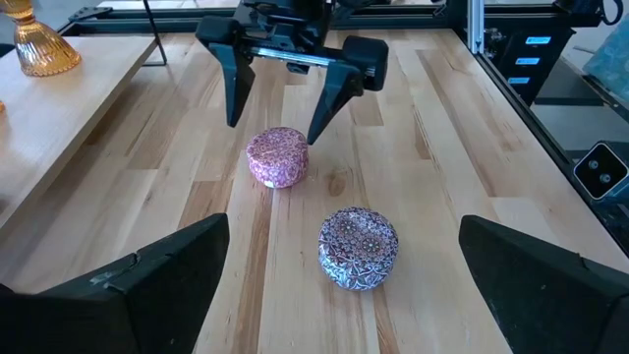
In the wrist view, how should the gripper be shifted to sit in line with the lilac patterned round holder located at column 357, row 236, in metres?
0.021 m right, 0.071 m down
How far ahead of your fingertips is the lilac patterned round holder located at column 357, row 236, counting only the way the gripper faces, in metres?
0.123 m
